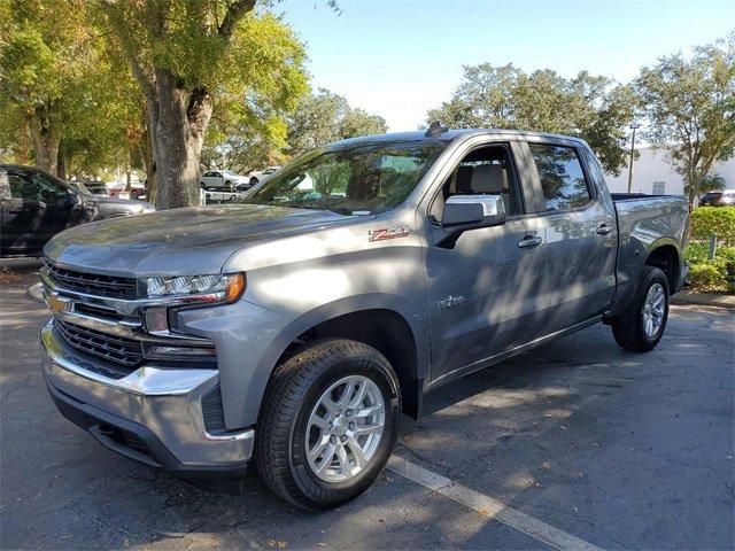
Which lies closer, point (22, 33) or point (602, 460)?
point (602, 460)

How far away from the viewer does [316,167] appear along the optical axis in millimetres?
4324

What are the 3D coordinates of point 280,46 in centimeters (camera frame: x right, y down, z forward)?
(-253, -668, 1756)

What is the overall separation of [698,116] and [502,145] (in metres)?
26.1

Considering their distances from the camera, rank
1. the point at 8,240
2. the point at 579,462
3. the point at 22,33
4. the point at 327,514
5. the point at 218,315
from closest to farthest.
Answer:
1. the point at 218,315
2. the point at 327,514
3. the point at 579,462
4. the point at 8,240
5. the point at 22,33

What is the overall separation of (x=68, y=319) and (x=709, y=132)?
2883 centimetres

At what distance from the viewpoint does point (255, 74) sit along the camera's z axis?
947 cm

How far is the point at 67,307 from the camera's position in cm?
298

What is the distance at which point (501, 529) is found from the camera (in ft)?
9.43

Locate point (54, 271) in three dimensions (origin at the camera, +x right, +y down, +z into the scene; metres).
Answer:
(-1.61, -0.02, 3.09)

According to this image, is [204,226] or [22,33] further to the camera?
[22,33]

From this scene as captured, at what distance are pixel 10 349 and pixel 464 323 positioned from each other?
448 centimetres

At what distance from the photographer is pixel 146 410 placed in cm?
253

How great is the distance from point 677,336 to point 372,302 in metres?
4.70

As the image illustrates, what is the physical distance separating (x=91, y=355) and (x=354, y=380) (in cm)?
128

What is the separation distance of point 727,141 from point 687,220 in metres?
23.8

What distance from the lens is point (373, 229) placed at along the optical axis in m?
3.07

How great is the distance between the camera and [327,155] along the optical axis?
440 centimetres

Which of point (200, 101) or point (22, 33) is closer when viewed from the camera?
point (200, 101)

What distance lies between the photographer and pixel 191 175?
8.54 meters

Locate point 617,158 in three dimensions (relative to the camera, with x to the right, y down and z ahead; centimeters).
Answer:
(1445, -674, 3481)

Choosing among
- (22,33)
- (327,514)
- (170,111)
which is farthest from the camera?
(22,33)

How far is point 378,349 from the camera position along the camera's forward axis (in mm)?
3375
